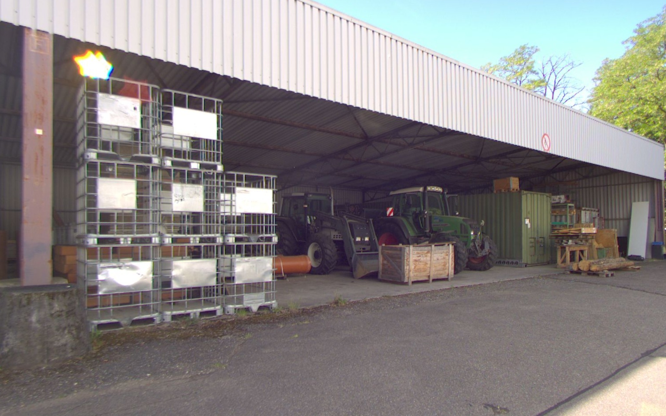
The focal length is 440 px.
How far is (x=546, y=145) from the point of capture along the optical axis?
1422 centimetres

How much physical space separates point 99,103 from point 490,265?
1293 centimetres

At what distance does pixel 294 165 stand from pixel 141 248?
14.3m

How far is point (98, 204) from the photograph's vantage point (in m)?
6.02

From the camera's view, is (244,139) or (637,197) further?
(637,197)

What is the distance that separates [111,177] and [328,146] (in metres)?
11.9

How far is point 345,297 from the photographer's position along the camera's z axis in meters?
8.96

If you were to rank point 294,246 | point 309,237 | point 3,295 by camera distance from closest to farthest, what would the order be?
point 3,295, point 309,237, point 294,246

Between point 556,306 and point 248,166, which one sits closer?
point 556,306

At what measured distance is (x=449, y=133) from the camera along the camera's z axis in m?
17.6

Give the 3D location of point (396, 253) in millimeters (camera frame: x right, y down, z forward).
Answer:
(1657, 1152, 11371)

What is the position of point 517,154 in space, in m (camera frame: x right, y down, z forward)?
(9.38, -2.60, 22.39)

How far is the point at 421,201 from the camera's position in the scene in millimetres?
15441

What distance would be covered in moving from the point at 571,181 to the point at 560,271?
41.4ft

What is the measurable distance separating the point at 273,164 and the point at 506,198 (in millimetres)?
10519

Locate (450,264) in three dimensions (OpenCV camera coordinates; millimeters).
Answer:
(3262, 1514, 12142)

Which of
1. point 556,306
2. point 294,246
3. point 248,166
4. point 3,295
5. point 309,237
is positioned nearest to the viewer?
point 3,295

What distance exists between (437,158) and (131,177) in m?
17.0

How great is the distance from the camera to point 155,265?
22.5 feet

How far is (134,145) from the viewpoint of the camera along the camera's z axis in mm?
7884

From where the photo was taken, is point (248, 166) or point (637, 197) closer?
point (248, 166)

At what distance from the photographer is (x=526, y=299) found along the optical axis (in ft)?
28.9

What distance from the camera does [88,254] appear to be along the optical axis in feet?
23.7
